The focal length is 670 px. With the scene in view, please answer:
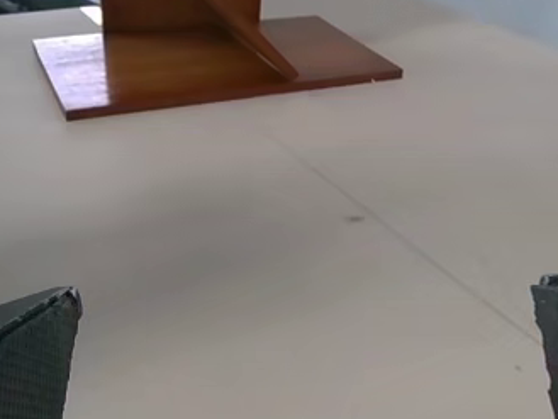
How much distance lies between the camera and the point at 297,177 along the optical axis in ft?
1.36

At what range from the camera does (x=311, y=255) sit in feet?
1.13

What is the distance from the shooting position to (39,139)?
0.43m

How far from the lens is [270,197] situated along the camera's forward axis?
0.39 metres
